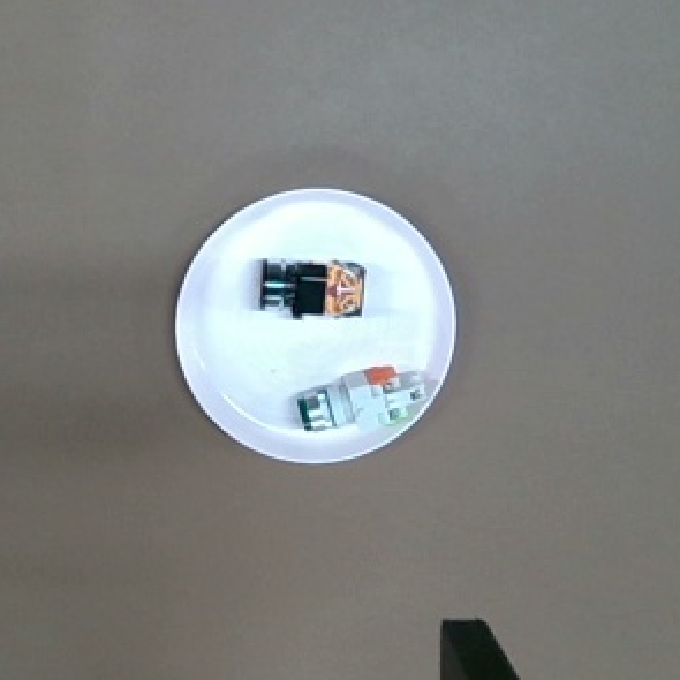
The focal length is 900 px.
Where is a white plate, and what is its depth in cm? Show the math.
Location: (247, 358)
Edge pixels: (176, 326), (455, 326)
Size in the image = 455 - 176 = 279 px
Physical size ≈ 18.6 cm
Depth = focal length · physical size / size in the image = 900 · 18.6 / 279 = 60.0 cm
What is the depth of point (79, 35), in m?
0.581
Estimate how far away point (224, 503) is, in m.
0.631
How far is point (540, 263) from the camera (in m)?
0.597
